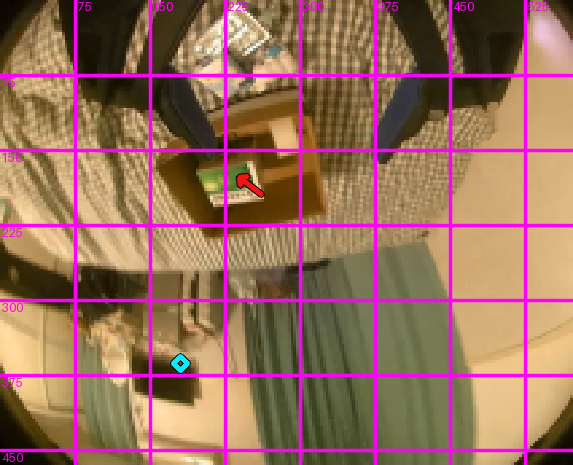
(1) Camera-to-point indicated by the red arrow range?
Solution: 32.4 cm or so.
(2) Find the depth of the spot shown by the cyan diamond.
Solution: 161.9 cm, roughly.
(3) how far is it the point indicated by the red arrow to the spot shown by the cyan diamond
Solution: I'd say 223.0 cm.
